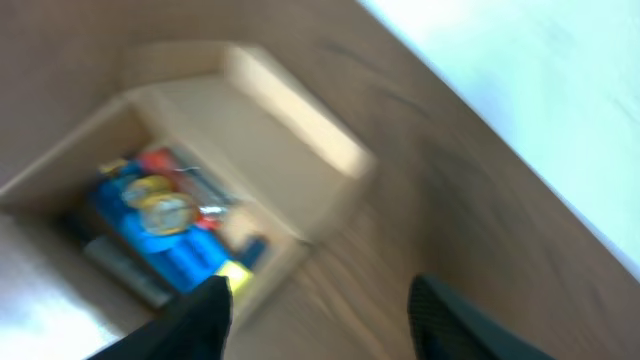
Need depth of pixel (113, 40) from the camera. Report lengths in cm.
38

From the viewpoint of this shot, is pixel (47, 311) under 70 cm away?
Yep

For my depth test, please say which of pixel (599, 221) and pixel (42, 59) is the farther object.
pixel (599, 221)

How far from the camera would you say pixel (293, 221) is? Report lengths in cm.
28

Measure the straight-line distance from pixel (599, 221) to pixel (47, 311). Report lengths in cm.
69

How far is pixel (63, 298) from me, looking through this camera? Report lengths in cm.
31

